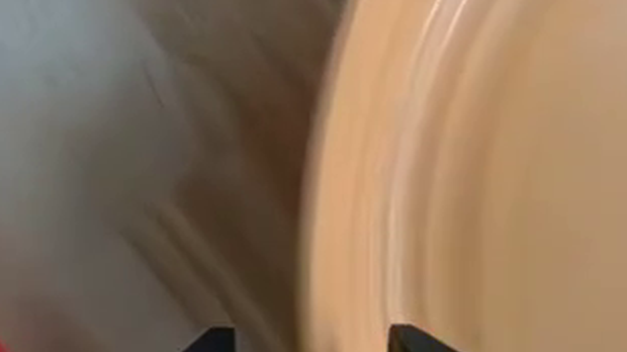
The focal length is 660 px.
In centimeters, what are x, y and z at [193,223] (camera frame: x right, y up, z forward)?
(-2.3, -0.9, 12.3)

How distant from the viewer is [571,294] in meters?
0.141

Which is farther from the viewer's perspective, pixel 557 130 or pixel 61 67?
pixel 557 130

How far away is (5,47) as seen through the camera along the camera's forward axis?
0.114m

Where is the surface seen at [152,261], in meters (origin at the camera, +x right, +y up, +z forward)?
(-0.030, -0.016, 0.122)

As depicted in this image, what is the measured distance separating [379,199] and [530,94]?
1.54 inches

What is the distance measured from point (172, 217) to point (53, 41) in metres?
0.038

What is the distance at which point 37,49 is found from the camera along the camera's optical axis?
0.115 metres

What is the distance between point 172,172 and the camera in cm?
12.2

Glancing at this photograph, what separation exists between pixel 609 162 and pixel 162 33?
0.093 m

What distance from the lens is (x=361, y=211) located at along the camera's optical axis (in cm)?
11.7

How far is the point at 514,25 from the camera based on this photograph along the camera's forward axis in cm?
13.2

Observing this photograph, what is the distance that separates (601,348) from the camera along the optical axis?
0.144m

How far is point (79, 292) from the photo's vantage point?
11.9cm

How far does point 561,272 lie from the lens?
14.0 cm

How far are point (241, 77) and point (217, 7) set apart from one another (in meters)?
0.013

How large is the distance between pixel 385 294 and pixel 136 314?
0.047 metres

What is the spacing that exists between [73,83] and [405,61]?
0.059m

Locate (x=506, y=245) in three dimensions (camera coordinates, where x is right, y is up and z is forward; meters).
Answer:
(0.038, -0.014, 0.136)

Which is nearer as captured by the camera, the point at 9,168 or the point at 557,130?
the point at 9,168
